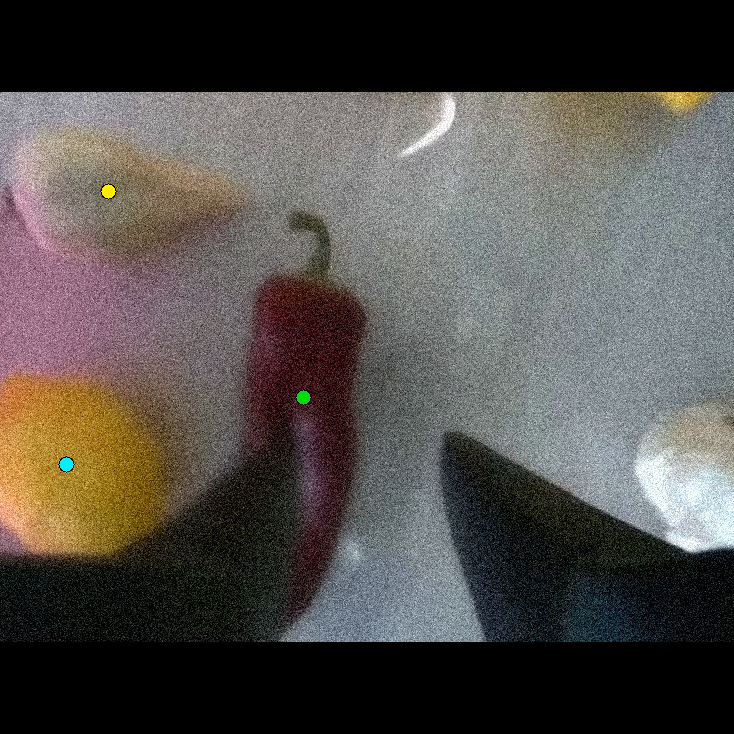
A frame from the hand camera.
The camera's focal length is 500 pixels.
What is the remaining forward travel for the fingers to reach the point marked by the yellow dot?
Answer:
about 1.8 inches
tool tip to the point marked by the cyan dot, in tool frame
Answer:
3.3 inches left; 0.6 inches down; 0.9 inches forward
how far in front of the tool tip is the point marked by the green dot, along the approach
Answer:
about 1.4 inches
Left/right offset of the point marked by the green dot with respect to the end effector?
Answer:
0.7 inches left
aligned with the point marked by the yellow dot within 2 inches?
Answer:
no
